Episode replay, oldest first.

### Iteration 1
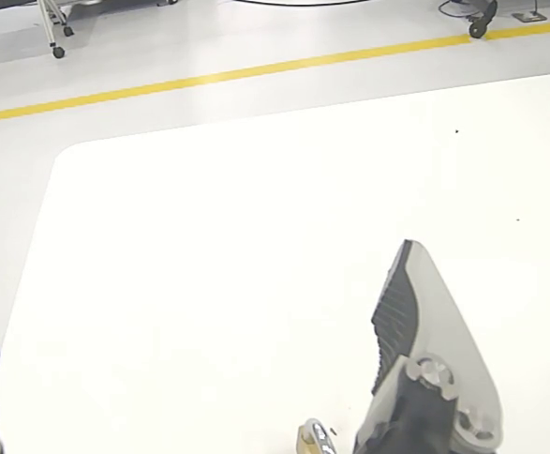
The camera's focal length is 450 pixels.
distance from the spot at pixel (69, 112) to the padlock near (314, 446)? 2.18 m
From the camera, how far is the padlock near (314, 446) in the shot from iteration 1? 0.25 m
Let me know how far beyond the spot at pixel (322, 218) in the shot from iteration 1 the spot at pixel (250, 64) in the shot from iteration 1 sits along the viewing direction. 1.89 m

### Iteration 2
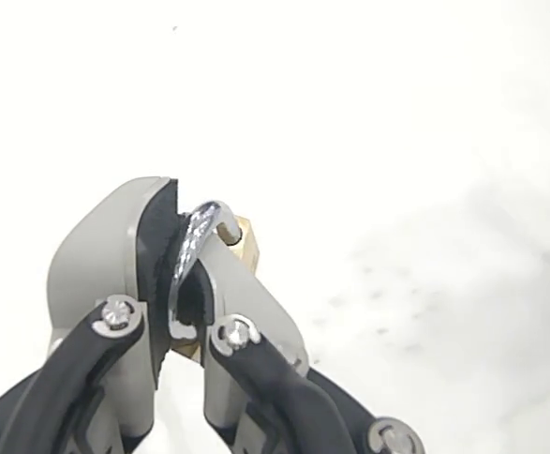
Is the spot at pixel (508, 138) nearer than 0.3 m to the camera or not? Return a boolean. false
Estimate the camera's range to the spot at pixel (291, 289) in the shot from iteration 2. 0.31 m
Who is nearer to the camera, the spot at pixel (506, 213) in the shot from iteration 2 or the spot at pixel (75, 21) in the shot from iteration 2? the spot at pixel (75, 21) in the shot from iteration 2
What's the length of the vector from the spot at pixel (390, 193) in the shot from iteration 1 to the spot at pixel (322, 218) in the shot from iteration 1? 0.07 m
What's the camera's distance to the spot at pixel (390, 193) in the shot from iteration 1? 0.42 m
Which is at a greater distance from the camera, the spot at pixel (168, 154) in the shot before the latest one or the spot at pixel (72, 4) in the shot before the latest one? the spot at pixel (72, 4) in the shot before the latest one
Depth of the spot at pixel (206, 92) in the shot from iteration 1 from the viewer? 2.12 m
